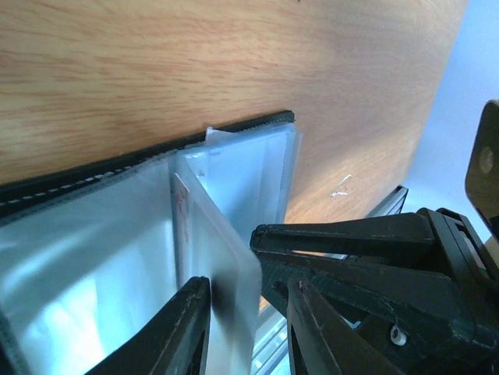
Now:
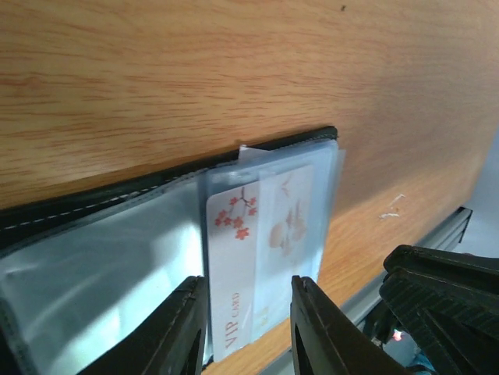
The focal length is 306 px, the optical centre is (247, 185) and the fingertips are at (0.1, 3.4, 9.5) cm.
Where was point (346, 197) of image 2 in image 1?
[302, 177]
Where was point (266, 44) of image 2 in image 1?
[230, 30]
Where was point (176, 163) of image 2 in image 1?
[148, 144]
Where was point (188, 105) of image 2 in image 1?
[158, 87]
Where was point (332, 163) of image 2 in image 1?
[290, 145]
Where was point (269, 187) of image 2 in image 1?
[234, 167]
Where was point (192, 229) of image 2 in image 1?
[163, 208]
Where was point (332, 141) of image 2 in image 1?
[290, 124]
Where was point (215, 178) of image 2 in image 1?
[184, 159]
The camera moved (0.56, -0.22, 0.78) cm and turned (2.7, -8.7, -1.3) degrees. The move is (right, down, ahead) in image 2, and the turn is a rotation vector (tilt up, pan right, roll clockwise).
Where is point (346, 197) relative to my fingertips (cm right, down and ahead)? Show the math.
In image 1: (302, 177)
Lens distortion: small
With the camera's turn undone = (302, 177) rotated by (-2.7, 8.7, 1.3) degrees = (352, 193)
Disparity in x = 352 - 346 = 6 px, too small to triangulate
Depth ≈ 19.5 cm
Right of the camera = (x - centre x) · depth / focal length = (346 - 247) · 19.5 / 306 = 6.3 cm
Down from the camera = (y - centre y) · depth / focal length = (197 - 185) · 19.5 / 306 = 0.8 cm
From the fingertips = (right, down, depth) - fingertips = (6.3, 0.8, 19.5) - (0.1, 3.4, 9.5) = (6.2, -2.6, 10.0) cm
Between the fingers? no
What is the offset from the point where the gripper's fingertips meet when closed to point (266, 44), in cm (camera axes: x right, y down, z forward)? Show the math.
In image 1: (230, 30)
Lens distortion: small
With the camera's turn undone = (230, 30) rotated by (-2.7, 8.7, 1.3) degrees = (280, 47)
Disparity in x = 280 - 266 = 14 px
Pixels from centre = 280 - 247 = 33 px
Depth = (focal length · move right - pixels from centre · move ahead) / disparity = (306 · 0.56 - 33 · 0.78) / 14 = (171.36 - 25.74) / 14 = 145.62 / 14 = 10.4 cm
Right of the camera = (x - centre x) · depth / focal length = (266 - 247) · 10.4 / 306 = 0.6 cm
Down from the camera = (y - centre y) · depth / focal length = (44 - 185) · 10.4 / 306 = -4.8 cm
From the fingertips = (right, down, depth) - fingertips = (0.6, -4.8, 10.4) - (0.1, 3.4, 9.5) = (0.5, -8.2, 0.9) cm
Between the fingers? no
